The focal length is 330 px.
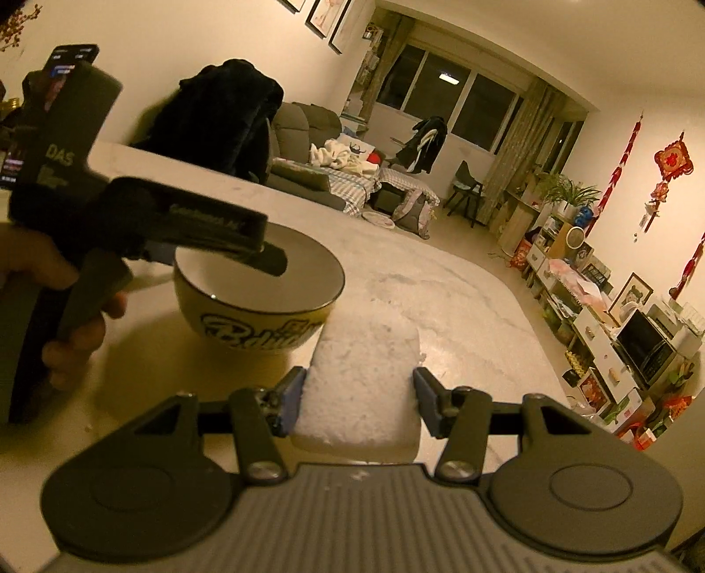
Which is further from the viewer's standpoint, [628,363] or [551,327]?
[551,327]

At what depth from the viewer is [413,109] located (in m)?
4.252

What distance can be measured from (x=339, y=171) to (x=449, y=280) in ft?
7.262

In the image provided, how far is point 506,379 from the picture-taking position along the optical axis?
32.0cm

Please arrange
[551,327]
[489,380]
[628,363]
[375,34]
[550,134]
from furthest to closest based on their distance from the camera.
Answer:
[550,134] > [375,34] > [551,327] > [628,363] > [489,380]

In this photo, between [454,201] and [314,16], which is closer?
[314,16]

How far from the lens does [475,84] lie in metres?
3.933

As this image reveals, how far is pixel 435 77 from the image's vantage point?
3.992 meters

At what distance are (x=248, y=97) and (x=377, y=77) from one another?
3.918 meters

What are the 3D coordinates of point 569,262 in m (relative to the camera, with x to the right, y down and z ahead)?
(2.041, -0.317, 2.831)

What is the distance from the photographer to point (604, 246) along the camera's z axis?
94.39 inches

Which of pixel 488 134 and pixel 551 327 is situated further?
pixel 488 134

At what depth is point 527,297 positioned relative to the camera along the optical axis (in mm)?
2964

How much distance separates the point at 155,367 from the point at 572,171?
167.74 inches

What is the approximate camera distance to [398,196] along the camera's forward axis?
311.5 cm

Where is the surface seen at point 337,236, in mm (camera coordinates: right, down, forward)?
(-39, -80, 450)

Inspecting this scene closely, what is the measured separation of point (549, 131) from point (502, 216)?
5.072ft

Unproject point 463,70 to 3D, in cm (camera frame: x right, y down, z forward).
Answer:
(143.0, -328.1, 386.2)

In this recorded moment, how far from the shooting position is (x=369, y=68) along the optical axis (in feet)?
12.129

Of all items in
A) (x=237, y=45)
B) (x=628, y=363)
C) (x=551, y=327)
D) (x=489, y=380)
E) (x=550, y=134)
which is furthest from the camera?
(x=550, y=134)

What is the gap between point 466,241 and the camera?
370.4 centimetres

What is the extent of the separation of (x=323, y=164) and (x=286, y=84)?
2.252 feet

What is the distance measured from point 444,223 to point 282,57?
2843 millimetres
